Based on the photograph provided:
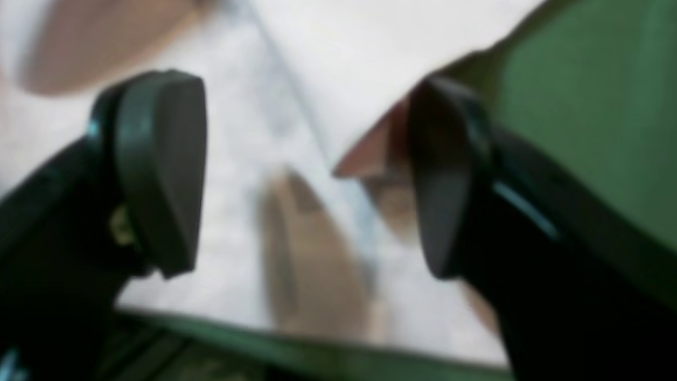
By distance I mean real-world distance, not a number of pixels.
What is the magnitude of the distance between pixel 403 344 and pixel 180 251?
0.247ft

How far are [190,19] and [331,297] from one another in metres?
0.093

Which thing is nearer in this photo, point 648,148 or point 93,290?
point 93,290

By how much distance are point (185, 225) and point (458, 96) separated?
0.184 feet

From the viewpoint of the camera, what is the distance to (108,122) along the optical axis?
0.254 feet

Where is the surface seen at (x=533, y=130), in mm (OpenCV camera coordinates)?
(49, -15, 124)

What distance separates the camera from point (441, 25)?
0.123m

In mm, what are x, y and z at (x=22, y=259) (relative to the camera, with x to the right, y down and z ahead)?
(-43, 9, 63)

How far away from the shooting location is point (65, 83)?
14.7 cm

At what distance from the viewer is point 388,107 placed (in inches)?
4.77

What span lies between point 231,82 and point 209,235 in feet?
0.154

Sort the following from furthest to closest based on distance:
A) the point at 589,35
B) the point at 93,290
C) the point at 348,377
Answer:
the point at 348,377
the point at 589,35
the point at 93,290

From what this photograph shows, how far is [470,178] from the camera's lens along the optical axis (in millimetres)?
81

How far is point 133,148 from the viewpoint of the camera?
7.6cm

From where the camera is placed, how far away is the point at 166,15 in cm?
14.2

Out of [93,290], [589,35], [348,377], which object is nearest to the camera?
[93,290]

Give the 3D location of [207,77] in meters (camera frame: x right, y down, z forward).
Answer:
(-0.039, -0.034, 0.140)

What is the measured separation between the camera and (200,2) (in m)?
0.139

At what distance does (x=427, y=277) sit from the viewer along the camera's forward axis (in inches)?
5.25

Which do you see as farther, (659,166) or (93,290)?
(659,166)

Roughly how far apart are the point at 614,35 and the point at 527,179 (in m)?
0.066

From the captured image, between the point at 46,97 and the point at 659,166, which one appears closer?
the point at 659,166

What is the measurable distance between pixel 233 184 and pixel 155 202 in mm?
62
